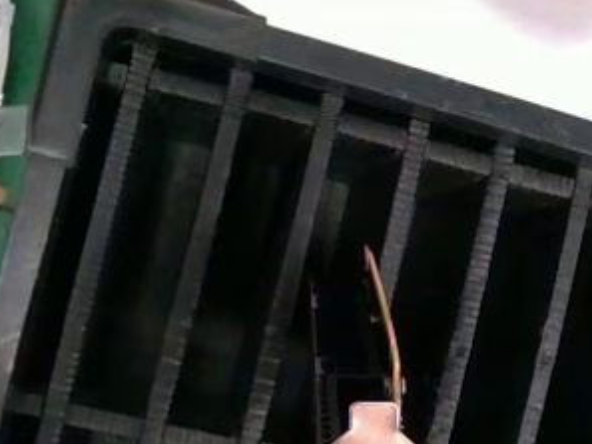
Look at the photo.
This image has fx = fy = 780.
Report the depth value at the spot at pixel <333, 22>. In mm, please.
461 millimetres or so.
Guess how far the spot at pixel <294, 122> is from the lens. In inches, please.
Roughly 13.0 inches.
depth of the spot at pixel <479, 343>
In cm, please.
The spot at pixel <479, 343> sits about 36.8 centimetres away.
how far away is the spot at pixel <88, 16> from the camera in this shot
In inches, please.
About 11.6 inches from the camera.
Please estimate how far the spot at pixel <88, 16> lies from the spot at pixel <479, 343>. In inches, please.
Just about 8.8 inches.
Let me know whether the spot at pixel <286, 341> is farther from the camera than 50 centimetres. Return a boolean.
False
